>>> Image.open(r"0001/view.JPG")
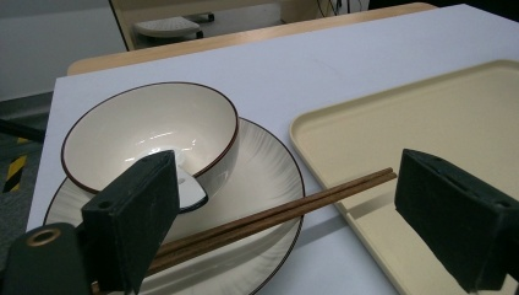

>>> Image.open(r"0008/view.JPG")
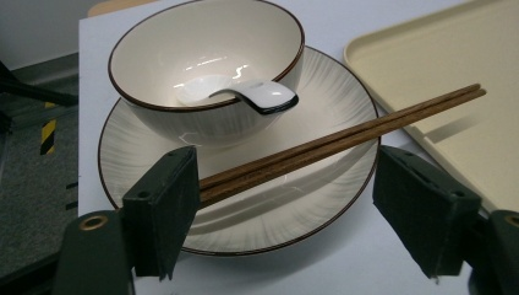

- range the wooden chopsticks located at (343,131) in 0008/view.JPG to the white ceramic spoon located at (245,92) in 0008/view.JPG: 72 mm
